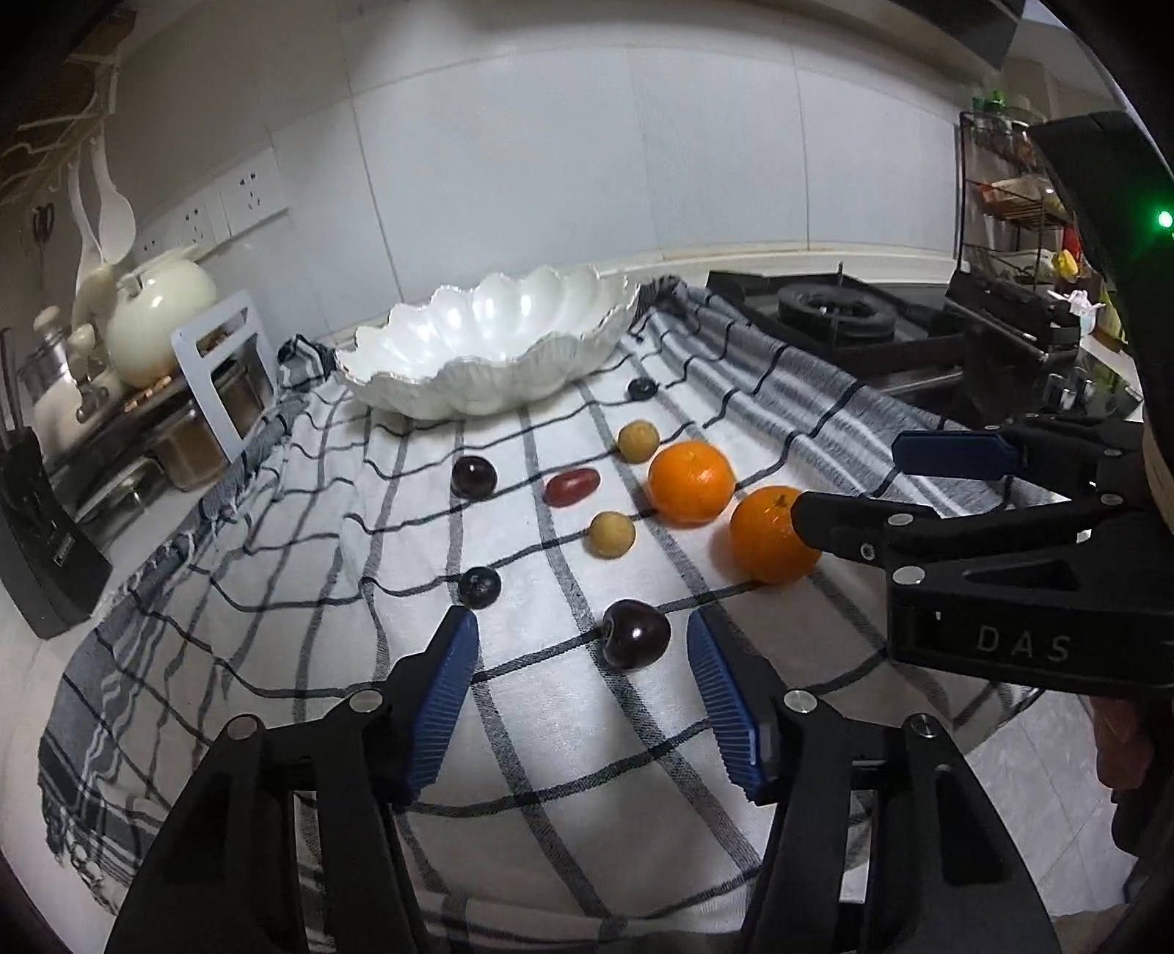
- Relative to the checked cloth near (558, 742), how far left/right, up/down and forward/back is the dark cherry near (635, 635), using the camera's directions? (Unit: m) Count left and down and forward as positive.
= (-0.030, -0.041, 0.012)
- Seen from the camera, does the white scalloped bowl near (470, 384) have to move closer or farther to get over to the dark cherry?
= closer
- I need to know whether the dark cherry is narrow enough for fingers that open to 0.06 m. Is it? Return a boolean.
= True
